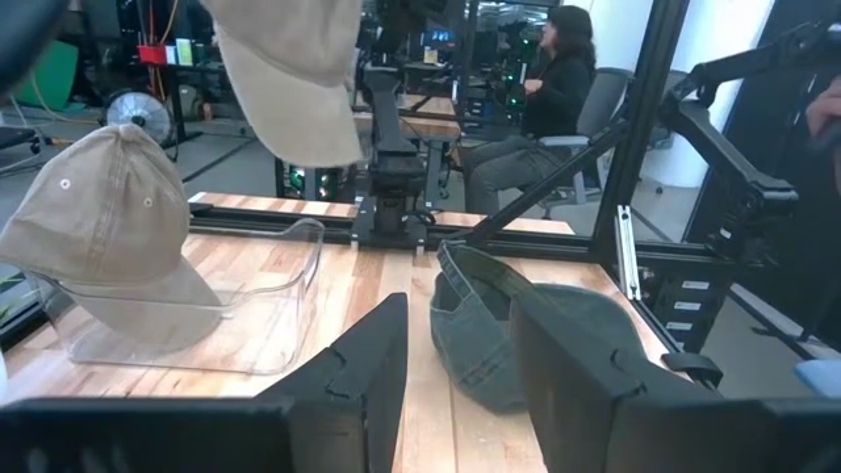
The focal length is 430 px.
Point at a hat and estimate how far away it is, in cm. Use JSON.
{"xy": [97, 227], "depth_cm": 36.4}
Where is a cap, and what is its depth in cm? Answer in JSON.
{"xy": [468, 330], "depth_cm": 39.0}
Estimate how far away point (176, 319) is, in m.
0.40
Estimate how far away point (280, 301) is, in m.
0.42
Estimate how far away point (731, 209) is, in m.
0.71
